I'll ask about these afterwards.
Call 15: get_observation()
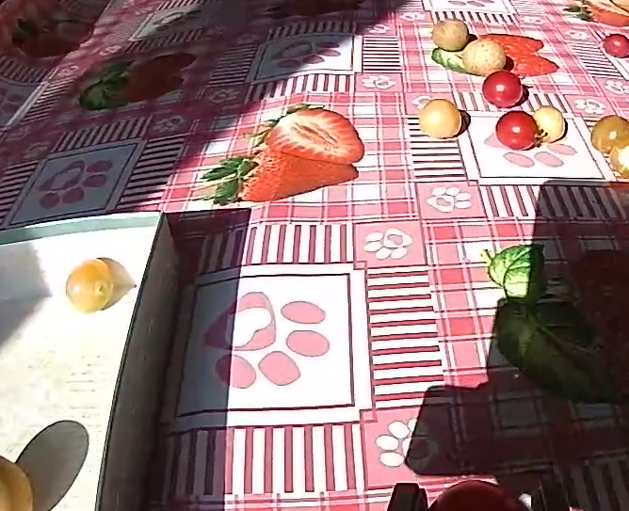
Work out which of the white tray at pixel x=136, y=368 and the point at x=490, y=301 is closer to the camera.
The white tray at pixel x=136, y=368.
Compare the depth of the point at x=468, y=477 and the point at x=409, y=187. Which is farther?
The point at x=409, y=187.
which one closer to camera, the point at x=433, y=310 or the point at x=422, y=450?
The point at x=422, y=450.
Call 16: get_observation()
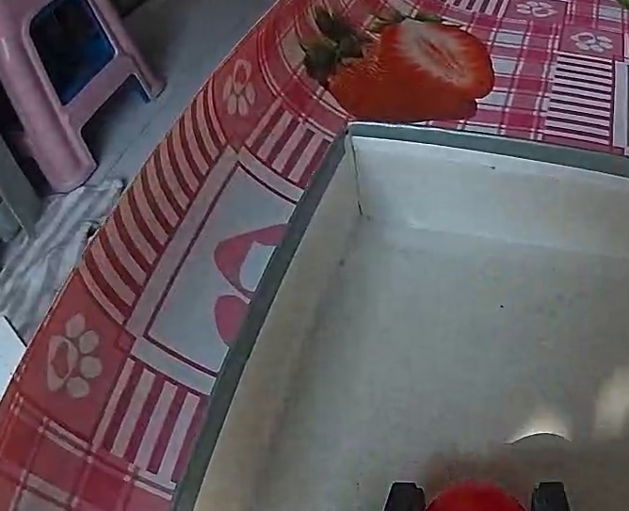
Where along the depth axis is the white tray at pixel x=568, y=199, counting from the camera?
150 mm.
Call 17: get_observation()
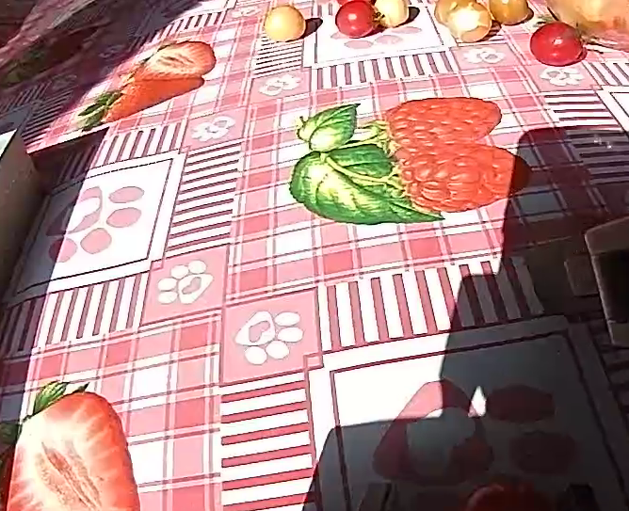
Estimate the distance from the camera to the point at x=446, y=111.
234 mm.
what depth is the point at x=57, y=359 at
182 mm.
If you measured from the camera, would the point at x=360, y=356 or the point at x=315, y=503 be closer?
The point at x=315, y=503.
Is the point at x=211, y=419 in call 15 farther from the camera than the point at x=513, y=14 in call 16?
Nope.
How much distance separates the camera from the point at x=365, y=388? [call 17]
148 mm.
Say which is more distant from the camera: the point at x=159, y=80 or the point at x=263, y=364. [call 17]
The point at x=159, y=80.
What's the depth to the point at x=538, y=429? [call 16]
128 mm.
